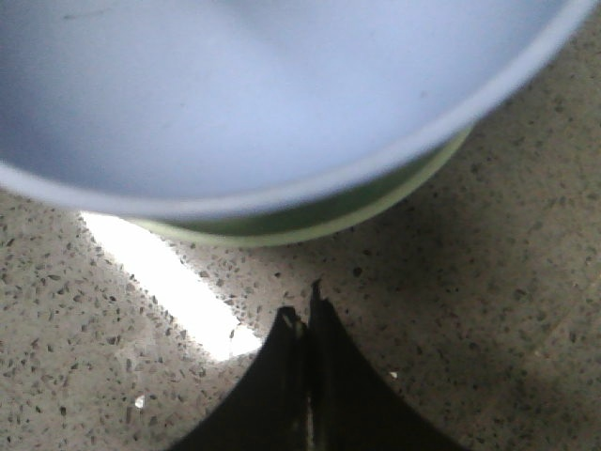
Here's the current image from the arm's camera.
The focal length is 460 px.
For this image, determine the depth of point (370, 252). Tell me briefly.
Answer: Roughly 16.5 centimetres.
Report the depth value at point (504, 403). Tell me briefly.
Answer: It's 15.6 centimetres away.
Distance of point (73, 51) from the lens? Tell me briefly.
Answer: The camera is 12.8 centimetres from point (73, 51).
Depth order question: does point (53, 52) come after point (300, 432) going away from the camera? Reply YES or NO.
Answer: YES
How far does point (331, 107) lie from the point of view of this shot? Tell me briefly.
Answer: The depth is 13.1 centimetres.
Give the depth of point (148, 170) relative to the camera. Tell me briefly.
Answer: I'd say 11.9 centimetres.
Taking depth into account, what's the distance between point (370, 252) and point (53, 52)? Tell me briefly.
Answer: roughly 11.5 centimetres
